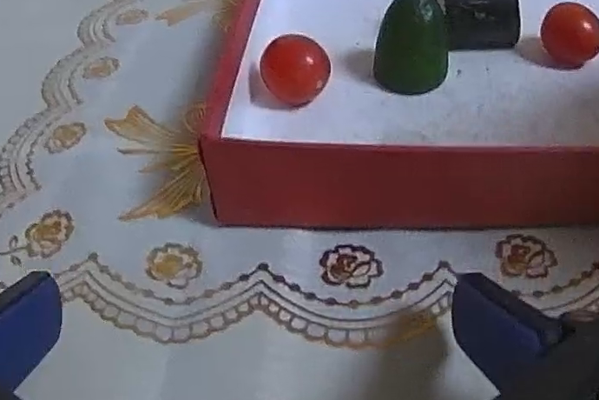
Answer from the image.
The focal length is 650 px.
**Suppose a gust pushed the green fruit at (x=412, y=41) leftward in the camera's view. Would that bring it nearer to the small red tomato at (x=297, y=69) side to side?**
yes

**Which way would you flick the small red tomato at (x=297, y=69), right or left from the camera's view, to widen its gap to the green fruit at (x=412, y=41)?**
left

